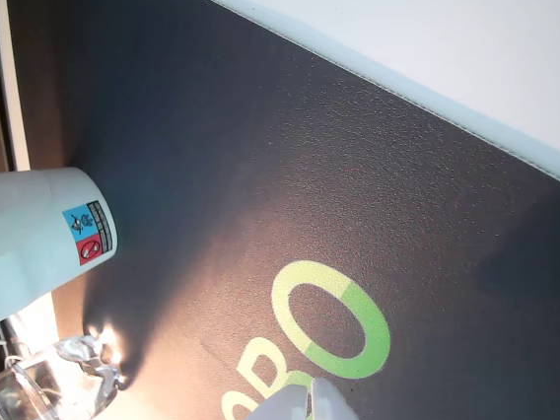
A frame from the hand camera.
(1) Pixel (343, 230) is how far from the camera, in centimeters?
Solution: about 9.2 centimeters
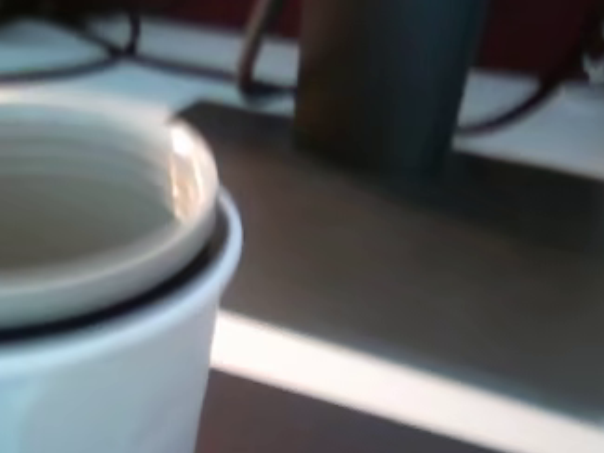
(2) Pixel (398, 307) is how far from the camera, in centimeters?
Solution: about 21.5 centimeters
